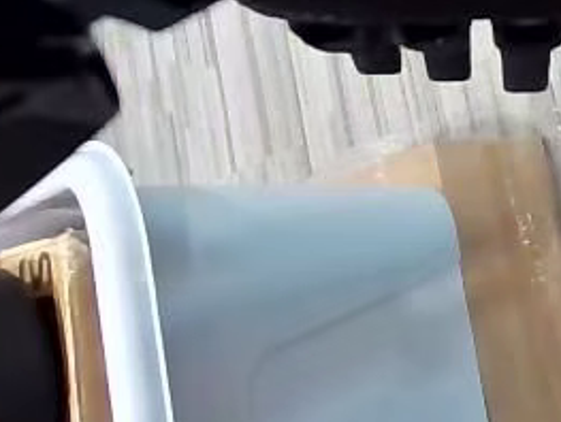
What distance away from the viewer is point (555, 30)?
9.4 cm

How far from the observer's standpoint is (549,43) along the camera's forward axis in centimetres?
10.1

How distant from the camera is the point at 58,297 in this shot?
1.576 ft

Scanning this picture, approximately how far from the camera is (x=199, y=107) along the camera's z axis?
1.35 m

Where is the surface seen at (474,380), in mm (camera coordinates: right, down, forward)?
(204, 180, 682)

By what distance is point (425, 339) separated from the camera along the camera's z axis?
0.64 metres

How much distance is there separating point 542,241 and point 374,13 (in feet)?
2.48

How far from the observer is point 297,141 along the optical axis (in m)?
1.10

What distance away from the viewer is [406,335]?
616mm

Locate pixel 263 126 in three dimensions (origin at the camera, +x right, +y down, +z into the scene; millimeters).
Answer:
(-30, -150, 1177)

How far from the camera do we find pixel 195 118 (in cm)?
138.0

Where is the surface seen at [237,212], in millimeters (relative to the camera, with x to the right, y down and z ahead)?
(-30, 0, 496)

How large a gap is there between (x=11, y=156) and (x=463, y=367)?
2.153 feet

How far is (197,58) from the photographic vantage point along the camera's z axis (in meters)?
1.33
